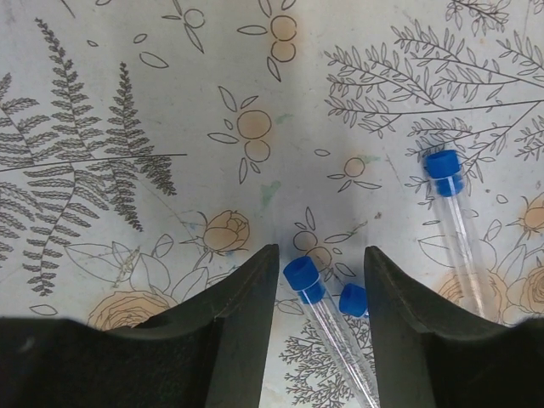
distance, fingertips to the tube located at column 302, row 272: 1.1 centimetres
